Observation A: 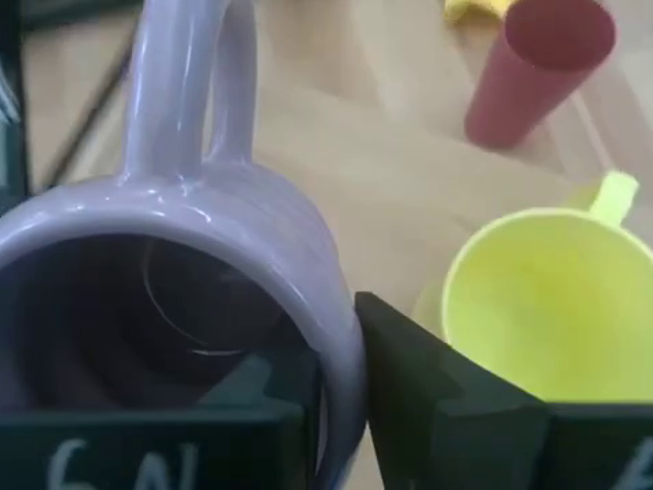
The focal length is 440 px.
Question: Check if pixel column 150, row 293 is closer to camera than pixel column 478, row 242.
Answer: Yes

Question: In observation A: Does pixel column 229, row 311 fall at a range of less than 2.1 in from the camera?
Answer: No

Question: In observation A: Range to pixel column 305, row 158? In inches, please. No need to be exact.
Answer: 11 in

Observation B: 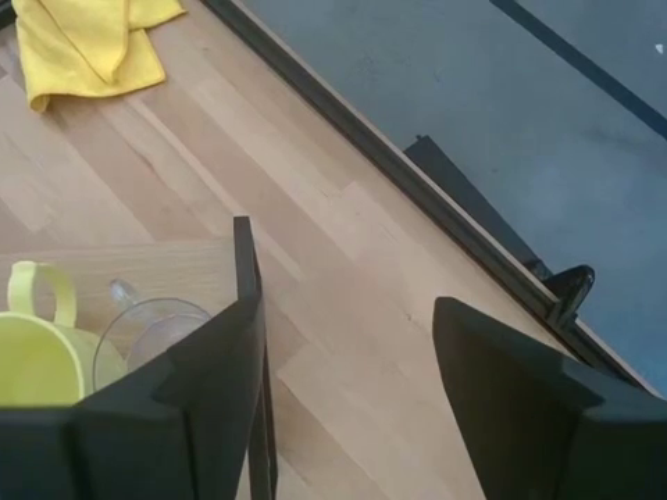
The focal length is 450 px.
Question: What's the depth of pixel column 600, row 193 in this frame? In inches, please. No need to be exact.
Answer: 66 in

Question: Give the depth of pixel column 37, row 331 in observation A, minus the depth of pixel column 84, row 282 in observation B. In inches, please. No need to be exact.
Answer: -9 in

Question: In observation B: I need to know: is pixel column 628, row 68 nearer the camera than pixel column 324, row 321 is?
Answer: No

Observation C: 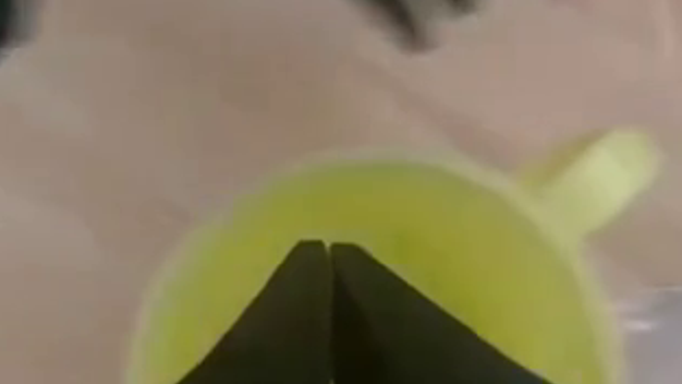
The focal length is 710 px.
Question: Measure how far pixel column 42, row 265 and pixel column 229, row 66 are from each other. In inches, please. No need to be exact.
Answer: 3 in

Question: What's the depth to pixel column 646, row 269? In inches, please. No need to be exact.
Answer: 9 in

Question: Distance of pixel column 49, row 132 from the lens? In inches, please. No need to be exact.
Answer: 8 in

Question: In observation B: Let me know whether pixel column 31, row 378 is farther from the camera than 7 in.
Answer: Yes

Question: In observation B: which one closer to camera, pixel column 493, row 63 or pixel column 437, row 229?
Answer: Pixel column 437, row 229

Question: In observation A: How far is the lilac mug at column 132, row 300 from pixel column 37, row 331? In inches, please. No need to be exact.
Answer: 1 in

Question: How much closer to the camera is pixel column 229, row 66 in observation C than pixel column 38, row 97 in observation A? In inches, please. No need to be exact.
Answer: 10 in

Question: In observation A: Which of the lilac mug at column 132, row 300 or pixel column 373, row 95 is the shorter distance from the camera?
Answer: The lilac mug at column 132, row 300

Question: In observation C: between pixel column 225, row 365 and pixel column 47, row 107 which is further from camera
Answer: Pixel column 47, row 107

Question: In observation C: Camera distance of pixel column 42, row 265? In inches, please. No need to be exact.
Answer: 8 in

